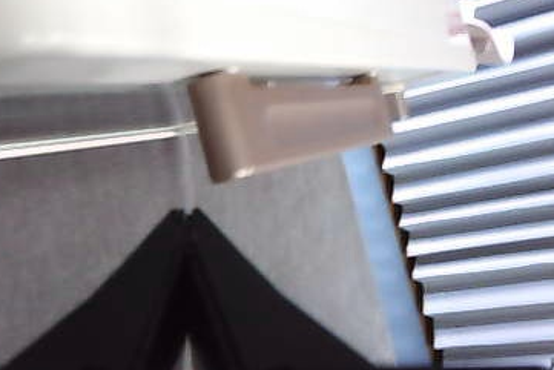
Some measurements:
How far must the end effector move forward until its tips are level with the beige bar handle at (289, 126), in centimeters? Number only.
7.1
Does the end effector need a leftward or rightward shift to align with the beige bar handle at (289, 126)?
right
